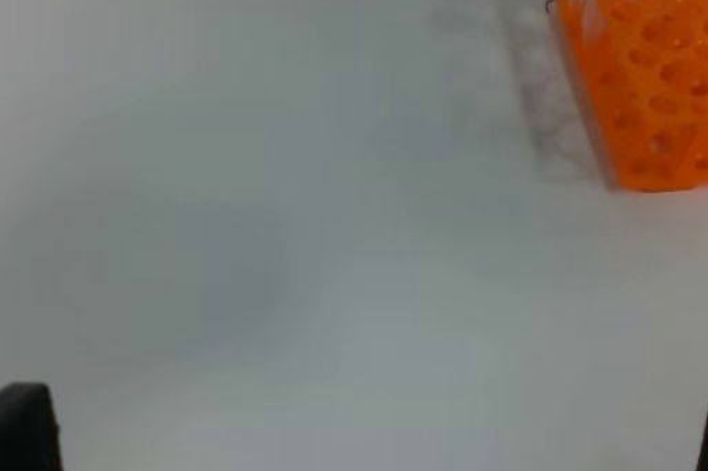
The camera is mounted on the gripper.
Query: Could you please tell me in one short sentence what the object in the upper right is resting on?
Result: The orange object with holes is resting on a smooth, pale grey surface.
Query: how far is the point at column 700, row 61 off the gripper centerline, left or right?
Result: 15.7 centimetres right.
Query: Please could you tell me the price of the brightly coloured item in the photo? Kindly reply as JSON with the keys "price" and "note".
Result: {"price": null, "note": "The price can't be told from the photo."}
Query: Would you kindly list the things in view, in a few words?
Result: Orange object with holes, pale grey surface, dark gripper tips
